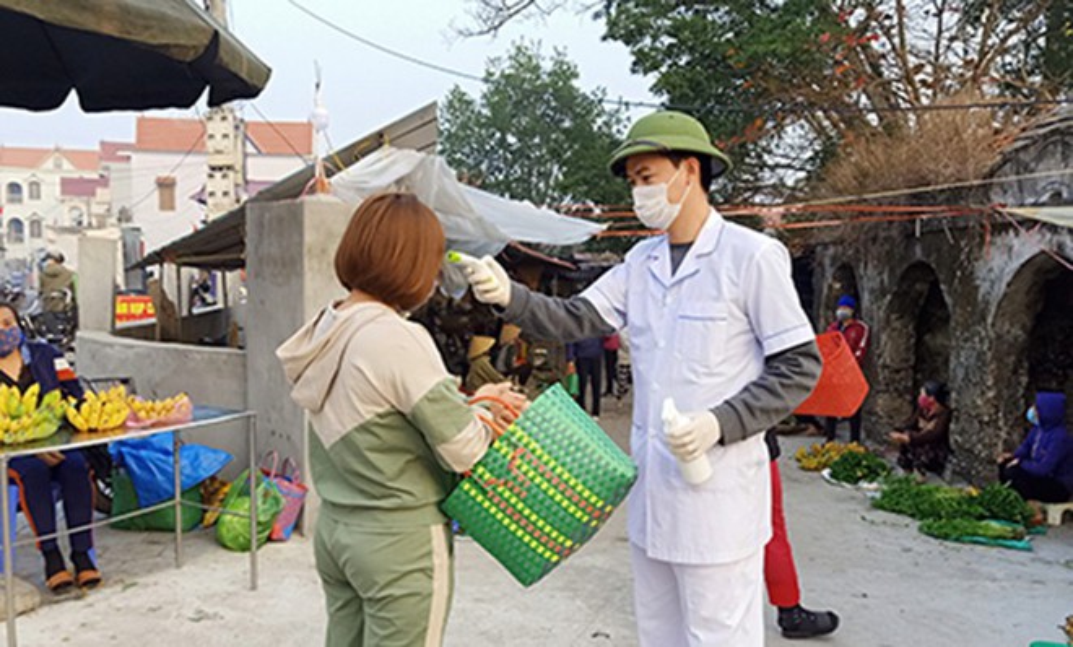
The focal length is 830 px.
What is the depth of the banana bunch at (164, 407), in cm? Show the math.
Opposite edges: (130, 412), (192, 406)
Real span ≈ 32.0 cm
Apparent span = √((192 - 130)² + (412 - 406)²) = 62 px
Distance = focal length · real span / apparent span = 830 · 32.0 / 62 = 428.4 cm
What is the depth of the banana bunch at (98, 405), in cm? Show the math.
Opposite edges: (66, 417), (129, 404)
Real span ≈ 31.5 cm
Apparent span = √((129 - 66)² + (417 - 404)²) = 64 px
Distance = focal length · real span / apparent span = 830 · 31.5 / 64 = 408.5 cm
